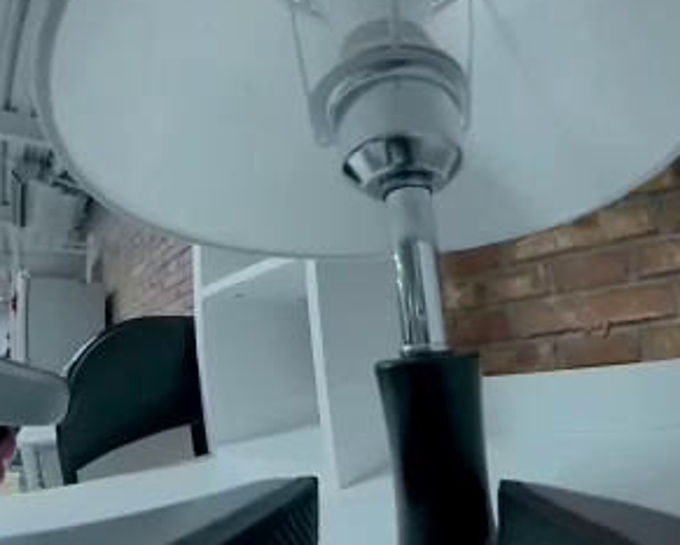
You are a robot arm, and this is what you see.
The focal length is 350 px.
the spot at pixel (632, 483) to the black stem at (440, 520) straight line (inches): 10.4
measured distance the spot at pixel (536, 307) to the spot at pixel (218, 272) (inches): 19.6
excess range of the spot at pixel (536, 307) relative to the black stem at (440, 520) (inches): 15.6
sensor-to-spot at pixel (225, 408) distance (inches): 20.4
